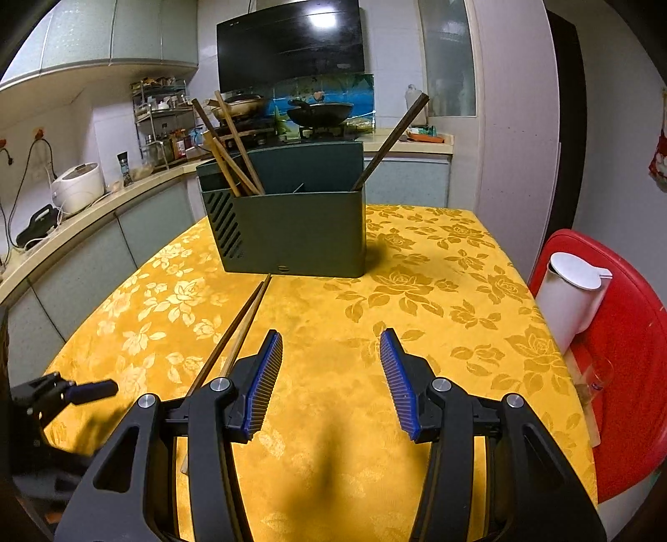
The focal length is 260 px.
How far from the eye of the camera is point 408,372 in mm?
86

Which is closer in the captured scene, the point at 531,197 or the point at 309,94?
the point at 531,197

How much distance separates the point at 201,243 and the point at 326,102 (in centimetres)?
88.1

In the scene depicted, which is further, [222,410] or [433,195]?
[433,195]

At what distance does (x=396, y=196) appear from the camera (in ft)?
3.17

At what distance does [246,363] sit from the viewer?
0.09m

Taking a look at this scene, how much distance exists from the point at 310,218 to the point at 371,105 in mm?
1310

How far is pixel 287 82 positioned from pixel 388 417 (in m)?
1.62

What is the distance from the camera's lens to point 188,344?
24.1cm

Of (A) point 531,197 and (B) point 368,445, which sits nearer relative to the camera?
(B) point 368,445

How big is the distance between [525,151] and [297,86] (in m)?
1.25

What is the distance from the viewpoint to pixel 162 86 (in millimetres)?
948

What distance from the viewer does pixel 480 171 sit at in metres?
0.61

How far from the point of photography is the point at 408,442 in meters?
0.15

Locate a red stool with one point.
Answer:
(625, 375)

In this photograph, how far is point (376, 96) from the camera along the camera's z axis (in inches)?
46.58

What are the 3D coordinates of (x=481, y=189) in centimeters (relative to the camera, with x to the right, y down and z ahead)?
(45.0, -25.2, 64.3)

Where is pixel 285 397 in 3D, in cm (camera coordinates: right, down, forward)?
(-3.7, 10.1, 19.1)
